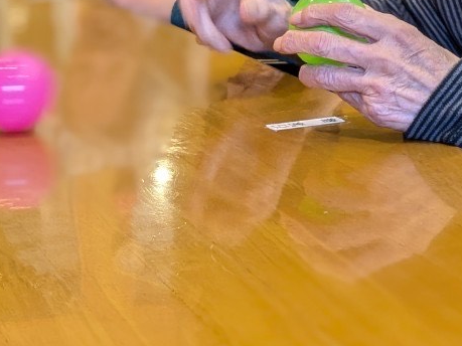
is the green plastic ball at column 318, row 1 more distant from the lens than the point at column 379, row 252 yes
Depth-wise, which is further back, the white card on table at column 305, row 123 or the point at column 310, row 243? the white card on table at column 305, row 123
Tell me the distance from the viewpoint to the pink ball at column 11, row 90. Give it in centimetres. 148 cm
